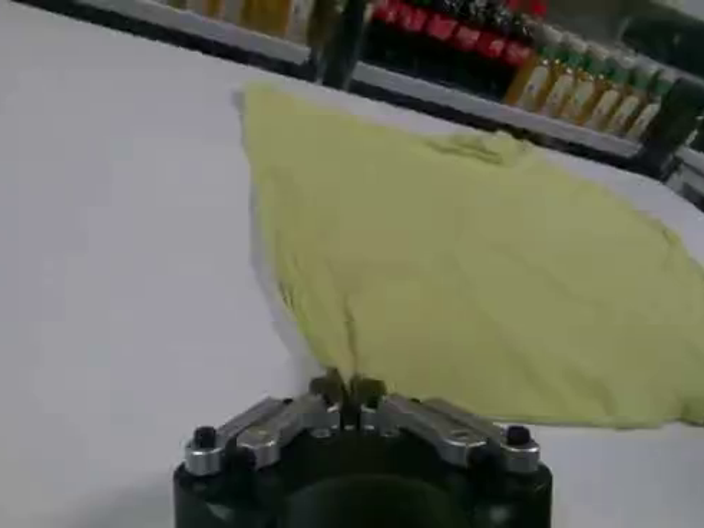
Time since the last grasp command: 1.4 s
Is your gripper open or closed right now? Closed, pinching the fabric.
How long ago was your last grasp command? 1.4 s ago
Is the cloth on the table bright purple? No, it's yellow-green.
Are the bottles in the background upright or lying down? The bottles are standing upright.
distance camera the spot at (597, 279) 43.5 cm
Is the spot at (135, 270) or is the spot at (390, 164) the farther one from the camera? the spot at (390, 164)
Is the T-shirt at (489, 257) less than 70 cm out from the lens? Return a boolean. true
